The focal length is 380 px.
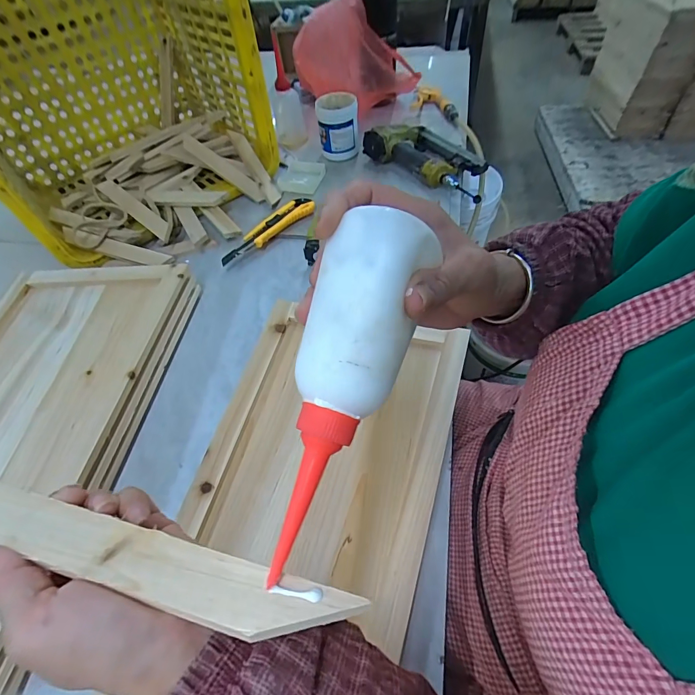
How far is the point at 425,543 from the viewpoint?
34.5 centimetres

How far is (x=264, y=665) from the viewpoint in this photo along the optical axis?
16.0 cm

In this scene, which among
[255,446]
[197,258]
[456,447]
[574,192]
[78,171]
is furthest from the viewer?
[574,192]

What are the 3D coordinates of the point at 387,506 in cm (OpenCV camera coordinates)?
(3.8, 15.1, 35.9)

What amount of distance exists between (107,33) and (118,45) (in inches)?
0.88

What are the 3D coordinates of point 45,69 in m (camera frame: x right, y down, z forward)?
(-0.530, -0.488, 0.665)

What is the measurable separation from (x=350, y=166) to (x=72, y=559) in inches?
29.63

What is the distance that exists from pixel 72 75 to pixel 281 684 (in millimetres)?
954

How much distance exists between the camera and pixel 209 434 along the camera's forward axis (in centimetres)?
42.8

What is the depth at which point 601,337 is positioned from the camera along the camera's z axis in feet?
0.788

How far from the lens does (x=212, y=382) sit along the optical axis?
47.0 centimetres

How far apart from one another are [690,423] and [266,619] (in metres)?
0.202

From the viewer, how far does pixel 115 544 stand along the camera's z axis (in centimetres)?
18.4

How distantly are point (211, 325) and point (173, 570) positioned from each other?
0.394 meters

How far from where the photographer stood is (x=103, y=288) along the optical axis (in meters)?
0.517

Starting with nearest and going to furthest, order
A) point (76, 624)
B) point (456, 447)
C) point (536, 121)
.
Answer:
point (76, 624) → point (456, 447) → point (536, 121)

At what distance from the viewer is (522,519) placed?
0.234 metres

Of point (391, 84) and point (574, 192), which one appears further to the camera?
point (574, 192)

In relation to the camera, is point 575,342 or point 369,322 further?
point 575,342

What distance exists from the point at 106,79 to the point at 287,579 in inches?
36.75

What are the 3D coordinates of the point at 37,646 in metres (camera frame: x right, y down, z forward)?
(-0.124, 0.119, 0.151)

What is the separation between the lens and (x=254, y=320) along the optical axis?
52.8cm

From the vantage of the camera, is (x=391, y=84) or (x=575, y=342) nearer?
(x=575, y=342)
